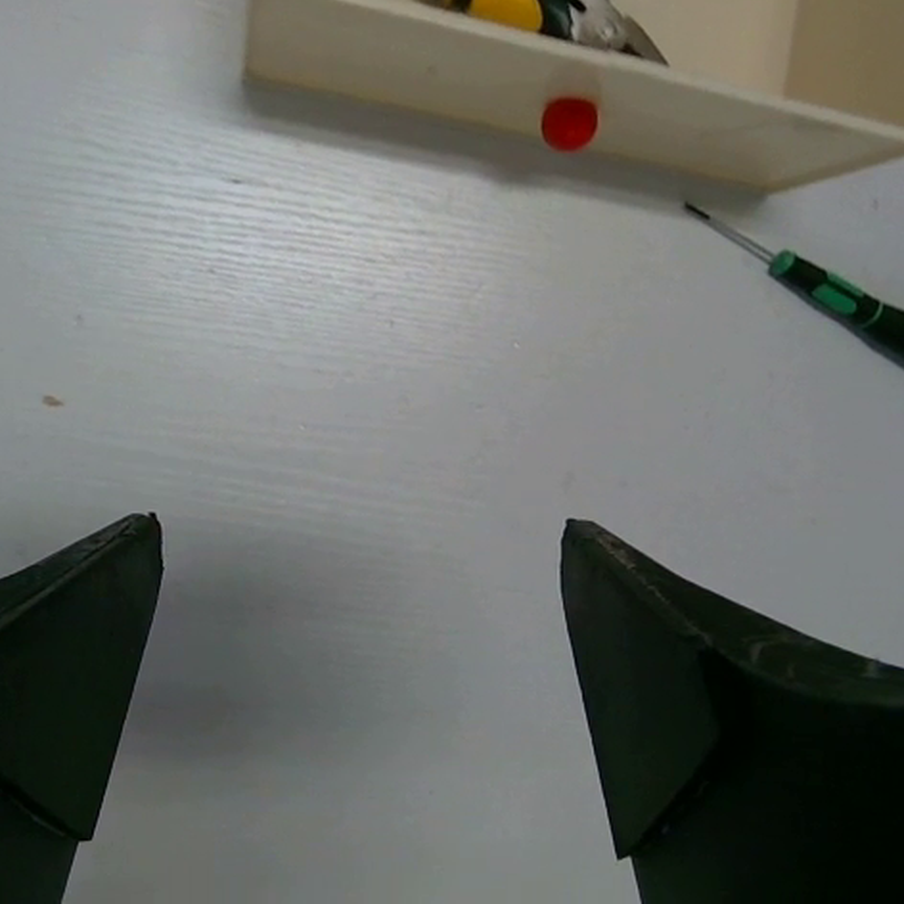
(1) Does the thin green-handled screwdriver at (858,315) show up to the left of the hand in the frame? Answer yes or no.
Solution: No
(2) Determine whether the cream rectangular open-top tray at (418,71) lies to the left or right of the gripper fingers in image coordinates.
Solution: Right
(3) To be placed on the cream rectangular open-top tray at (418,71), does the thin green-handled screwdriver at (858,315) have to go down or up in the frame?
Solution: Up
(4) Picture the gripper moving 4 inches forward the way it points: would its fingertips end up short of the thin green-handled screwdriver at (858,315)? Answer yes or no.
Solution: Yes
